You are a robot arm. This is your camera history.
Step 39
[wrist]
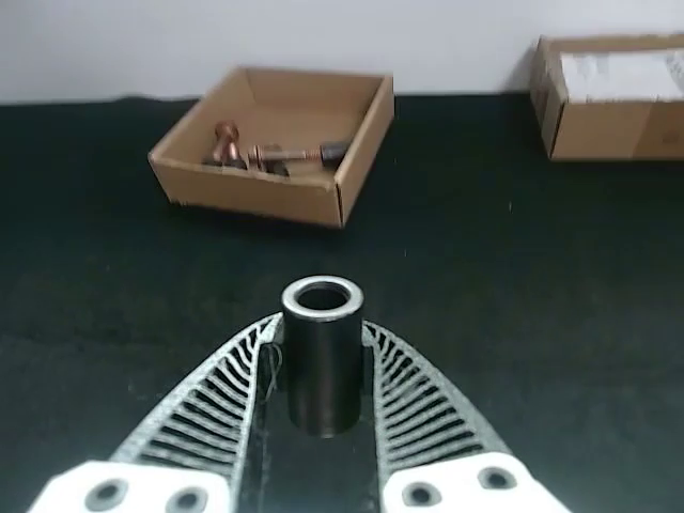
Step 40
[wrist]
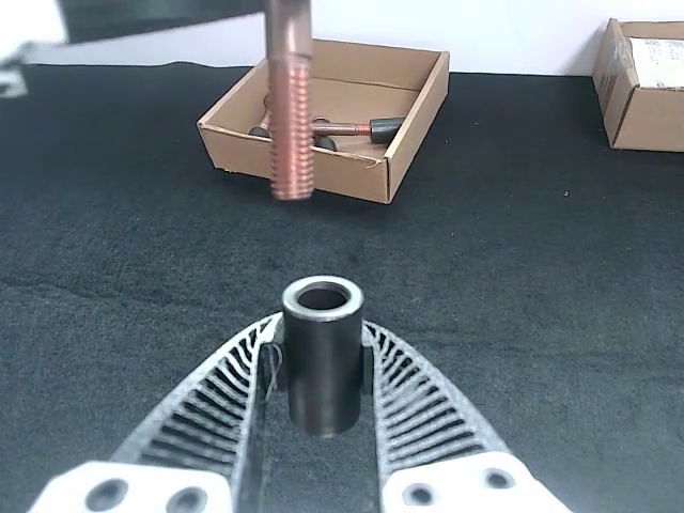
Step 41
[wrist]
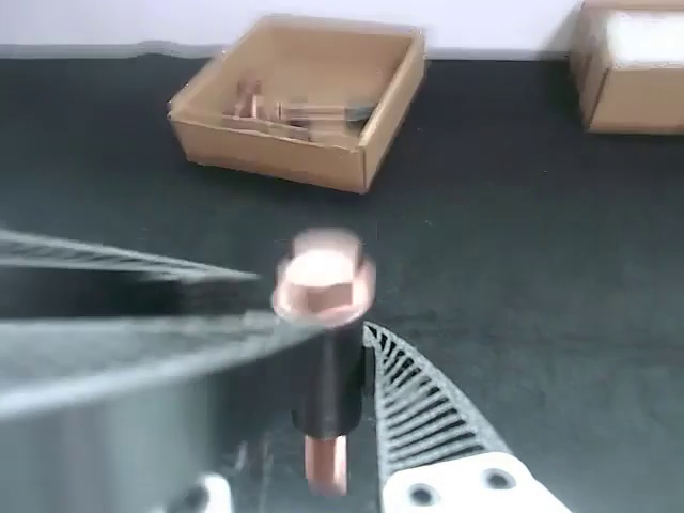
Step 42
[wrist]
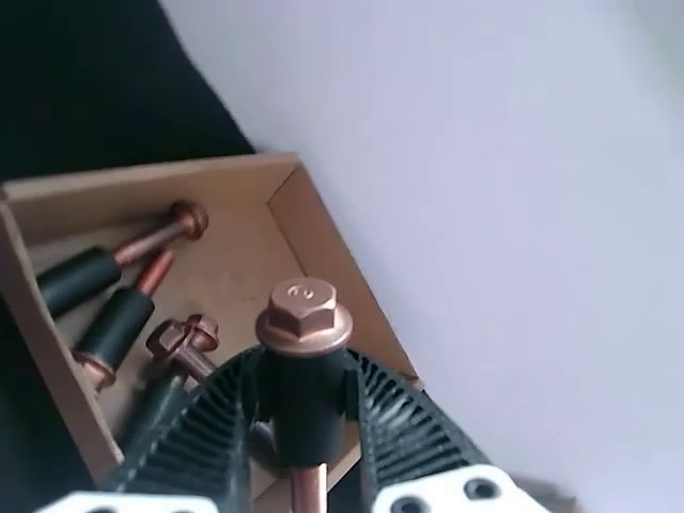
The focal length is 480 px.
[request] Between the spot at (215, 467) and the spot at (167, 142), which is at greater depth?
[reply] the spot at (167, 142)
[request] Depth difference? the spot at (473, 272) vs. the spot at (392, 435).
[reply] 20 centimeters
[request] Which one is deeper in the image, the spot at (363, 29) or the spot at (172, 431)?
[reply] the spot at (363, 29)
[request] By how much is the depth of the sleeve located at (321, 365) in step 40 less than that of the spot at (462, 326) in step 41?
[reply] 15 centimeters
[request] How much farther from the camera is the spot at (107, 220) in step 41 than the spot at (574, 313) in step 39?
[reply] 7 centimeters
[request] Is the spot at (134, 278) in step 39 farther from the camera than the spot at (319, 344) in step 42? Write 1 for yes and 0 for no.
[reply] 1
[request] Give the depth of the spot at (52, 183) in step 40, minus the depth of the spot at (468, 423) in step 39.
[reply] 31 centimeters
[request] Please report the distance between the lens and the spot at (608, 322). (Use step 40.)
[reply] 26 centimeters
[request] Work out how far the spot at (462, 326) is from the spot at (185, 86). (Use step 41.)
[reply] 37 centimeters
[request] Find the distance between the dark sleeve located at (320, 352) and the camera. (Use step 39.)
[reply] 11 centimeters
